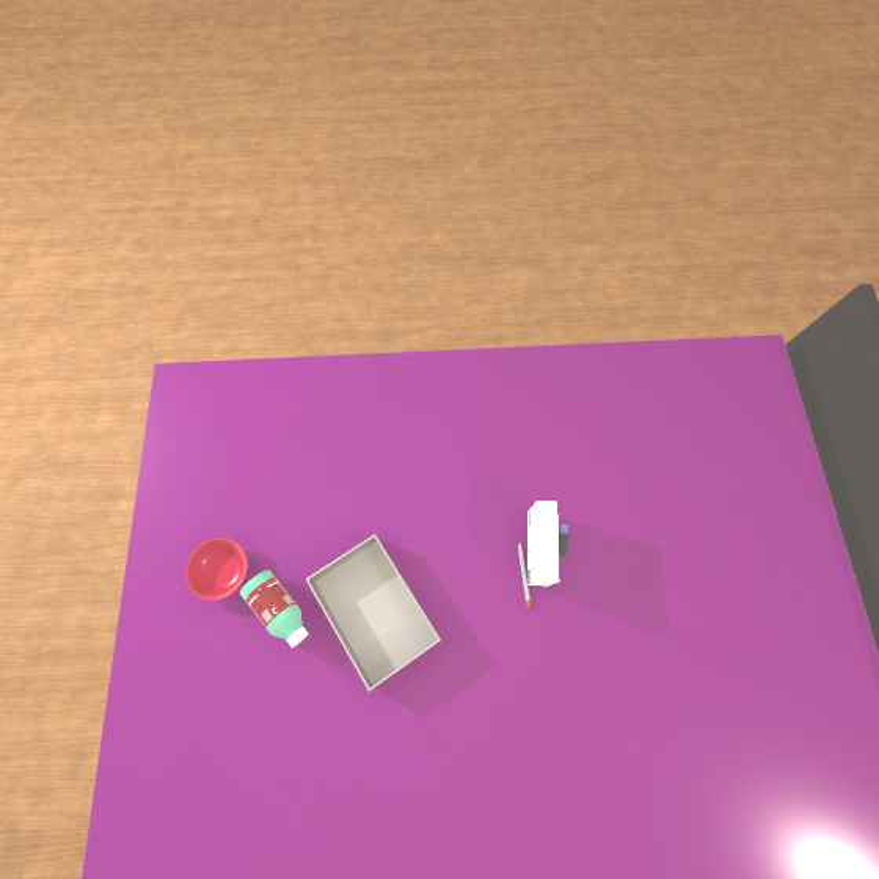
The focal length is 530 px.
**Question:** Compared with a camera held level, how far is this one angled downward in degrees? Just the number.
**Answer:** 71

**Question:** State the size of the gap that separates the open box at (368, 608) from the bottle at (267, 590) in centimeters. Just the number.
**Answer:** 3

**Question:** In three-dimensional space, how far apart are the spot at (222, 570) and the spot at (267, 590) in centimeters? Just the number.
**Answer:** 11

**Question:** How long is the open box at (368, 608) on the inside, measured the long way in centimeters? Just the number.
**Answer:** 18

